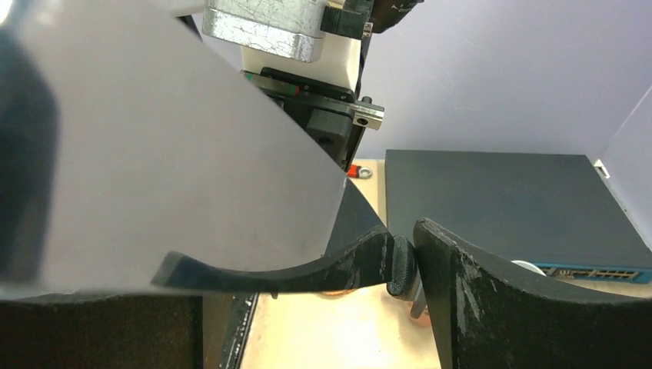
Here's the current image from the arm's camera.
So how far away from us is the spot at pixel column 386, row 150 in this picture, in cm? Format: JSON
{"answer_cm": 84.0}

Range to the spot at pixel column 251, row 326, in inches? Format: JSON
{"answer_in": 21.3}

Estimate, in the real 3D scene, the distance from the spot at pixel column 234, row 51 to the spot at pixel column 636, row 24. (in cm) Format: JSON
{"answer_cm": 74.8}

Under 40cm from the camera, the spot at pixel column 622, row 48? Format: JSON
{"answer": false}

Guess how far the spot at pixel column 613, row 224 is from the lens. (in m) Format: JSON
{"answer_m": 0.601}

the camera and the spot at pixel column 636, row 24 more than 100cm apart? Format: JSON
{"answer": false}

